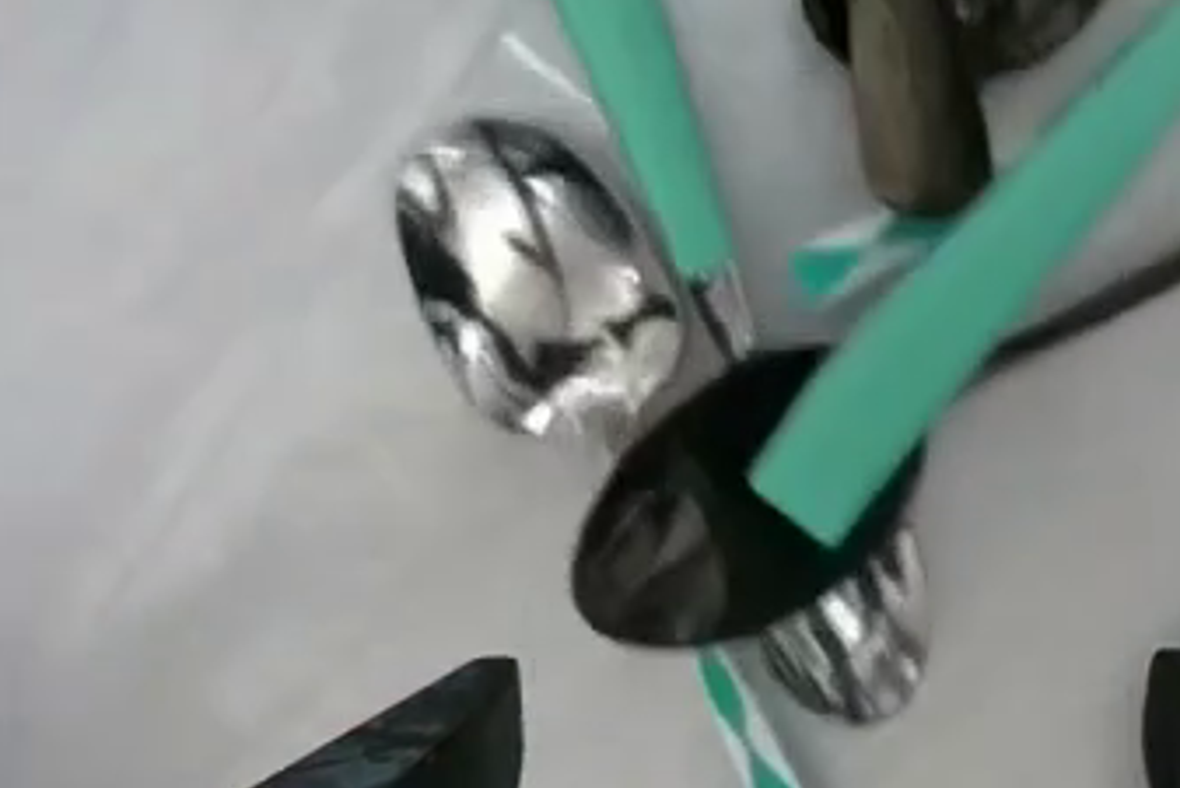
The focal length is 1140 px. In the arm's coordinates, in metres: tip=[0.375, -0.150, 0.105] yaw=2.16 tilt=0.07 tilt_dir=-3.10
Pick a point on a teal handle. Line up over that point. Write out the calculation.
Teal handle: at (887, 383)
Where the gripper would land: (760, 492)
Gap right in the picture ≈ 0.020 m
Gap up in the picture ≈ 0.018 m
Picture right, in the arm's axes = (cos(yaw), sin(yaw)) = (cos(2.16), sin(2.16)) = (-0.556, 0.831)
Picture up, in the arm's axes = (-sin(yaw), cos(yaw)) = (-0.831, -0.556)
Move = gap right * picture right + gap up * picture up = 0.020 * (-0.556, 0.831) + 0.018 * (-0.831, -0.556) = (-0.026, 0.007) m
New position = tip + move = (0.375, -0.150) + (-0.026, 0.007) = (0.349, -0.143) m
Distance to move = sqrt((-0.026)^2 + 0.007^2) = 0.027 m
Lined up before moving (within 0.02 m)? 0.027 >= 0.02, so no
